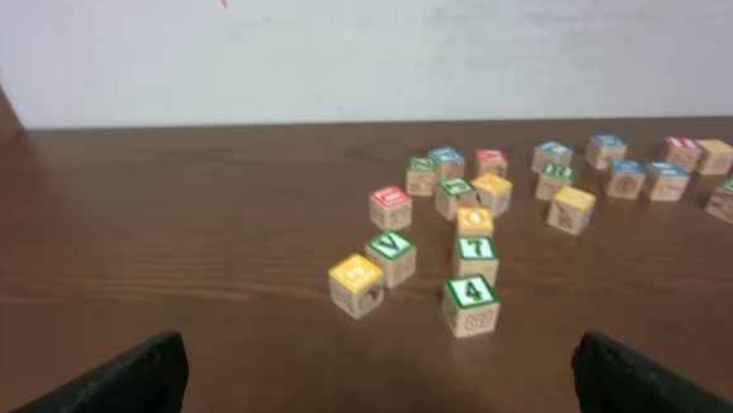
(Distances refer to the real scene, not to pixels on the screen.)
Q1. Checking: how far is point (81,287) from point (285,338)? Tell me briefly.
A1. roughly 18.9 cm

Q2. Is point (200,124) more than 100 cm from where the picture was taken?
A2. no

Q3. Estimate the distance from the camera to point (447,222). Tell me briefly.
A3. 39.9 cm from the camera.

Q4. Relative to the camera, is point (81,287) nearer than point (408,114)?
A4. yes

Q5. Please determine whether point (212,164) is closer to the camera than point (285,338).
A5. no

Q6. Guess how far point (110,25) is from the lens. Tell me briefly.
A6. Close to 55.1 cm.

